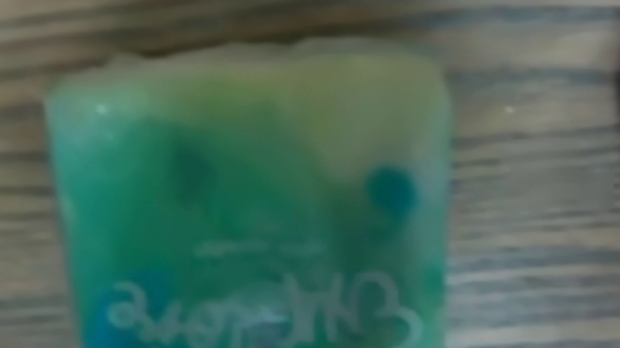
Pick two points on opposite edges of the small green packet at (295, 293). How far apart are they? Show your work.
Actual size ≈ 5.0 cm
Opposite edges: (74, 306), (444, 285)
Apparent size = sqrt((444 - 74)^2 + (306 - 285)^2) = 371 px
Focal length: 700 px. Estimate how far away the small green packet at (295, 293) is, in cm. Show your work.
Distance from the camera = focal length * actual size / apparent size = 700 * 5.0 / 371 = 9.4 cm
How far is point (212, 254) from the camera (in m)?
0.09
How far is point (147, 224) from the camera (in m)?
0.09
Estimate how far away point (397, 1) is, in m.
0.11
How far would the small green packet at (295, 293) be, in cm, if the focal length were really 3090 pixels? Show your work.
Distance from the camera = focal length * actual size / apparent size = 3090 * 5.0 / 371 = 41.6 cm
